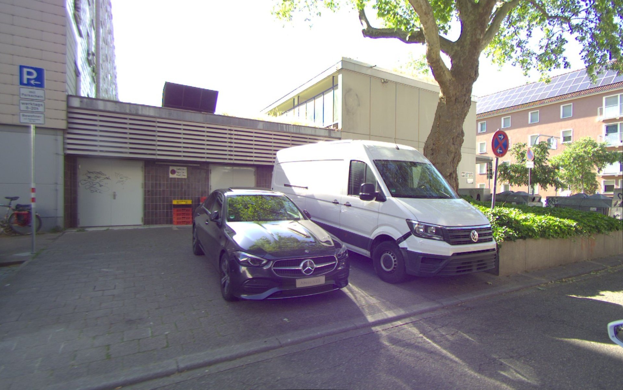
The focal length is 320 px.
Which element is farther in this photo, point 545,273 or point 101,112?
point 101,112

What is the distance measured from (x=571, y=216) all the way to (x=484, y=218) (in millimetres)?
4125

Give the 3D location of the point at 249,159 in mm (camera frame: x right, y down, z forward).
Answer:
(-2643, -1491, 13043)

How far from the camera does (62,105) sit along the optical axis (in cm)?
927

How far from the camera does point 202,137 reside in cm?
1141

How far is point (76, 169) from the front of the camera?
10.4 metres

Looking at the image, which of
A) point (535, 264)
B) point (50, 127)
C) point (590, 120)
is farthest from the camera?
point (590, 120)

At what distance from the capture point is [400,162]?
6210 millimetres

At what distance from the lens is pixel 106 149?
10.6 metres

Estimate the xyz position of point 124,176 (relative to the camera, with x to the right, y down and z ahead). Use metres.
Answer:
(-6.53, -0.67, 11.04)

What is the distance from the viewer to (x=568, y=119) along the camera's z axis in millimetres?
35965

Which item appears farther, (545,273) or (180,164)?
(180,164)

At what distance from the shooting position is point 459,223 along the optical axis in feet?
16.7

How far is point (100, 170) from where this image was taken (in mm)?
10676

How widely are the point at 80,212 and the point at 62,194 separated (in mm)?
854

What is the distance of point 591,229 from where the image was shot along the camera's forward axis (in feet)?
27.2

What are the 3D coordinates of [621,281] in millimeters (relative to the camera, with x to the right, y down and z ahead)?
(5823, 1533, 6040)

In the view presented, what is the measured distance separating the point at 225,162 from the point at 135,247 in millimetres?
5948

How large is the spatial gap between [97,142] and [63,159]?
1.17 metres

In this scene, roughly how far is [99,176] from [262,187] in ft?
18.9

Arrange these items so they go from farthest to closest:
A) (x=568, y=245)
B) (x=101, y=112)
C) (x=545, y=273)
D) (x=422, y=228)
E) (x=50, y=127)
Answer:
(x=101, y=112)
(x=50, y=127)
(x=568, y=245)
(x=545, y=273)
(x=422, y=228)

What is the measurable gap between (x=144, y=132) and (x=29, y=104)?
13.0 feet
